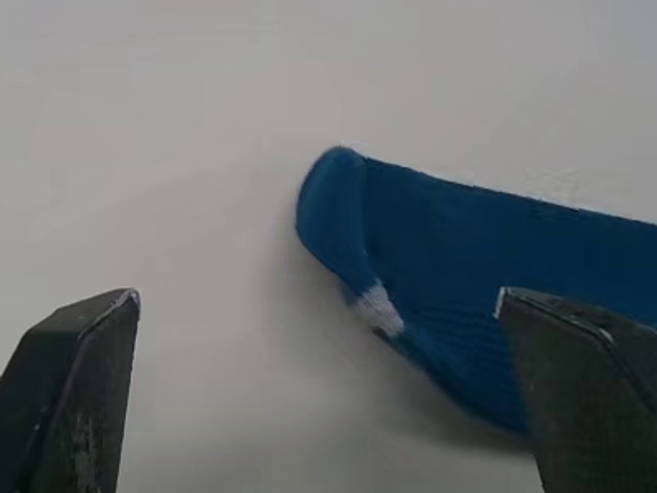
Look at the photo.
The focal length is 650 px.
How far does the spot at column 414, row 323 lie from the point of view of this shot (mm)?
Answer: 135 mm
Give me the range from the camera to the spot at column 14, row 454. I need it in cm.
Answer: 5.7 cm
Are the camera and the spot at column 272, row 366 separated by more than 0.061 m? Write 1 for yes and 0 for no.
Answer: 1
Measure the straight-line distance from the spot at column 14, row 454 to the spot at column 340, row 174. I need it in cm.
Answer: 11.6 cm
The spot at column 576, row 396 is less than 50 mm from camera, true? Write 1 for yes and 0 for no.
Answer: 0
